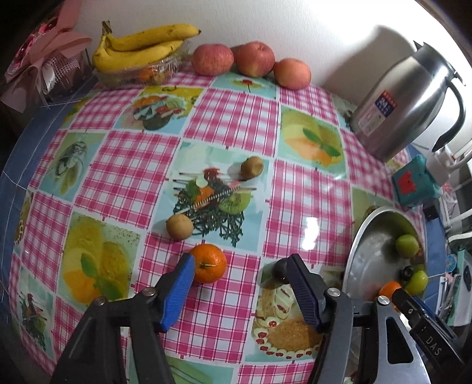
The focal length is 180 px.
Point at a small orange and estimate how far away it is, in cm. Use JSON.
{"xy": [208, 267], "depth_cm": 15.0}
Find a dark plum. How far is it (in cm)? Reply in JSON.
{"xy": [277, 269], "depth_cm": 16.9}
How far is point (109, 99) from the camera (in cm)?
23.4
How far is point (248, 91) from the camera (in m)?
0.28
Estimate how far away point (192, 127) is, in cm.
23.0
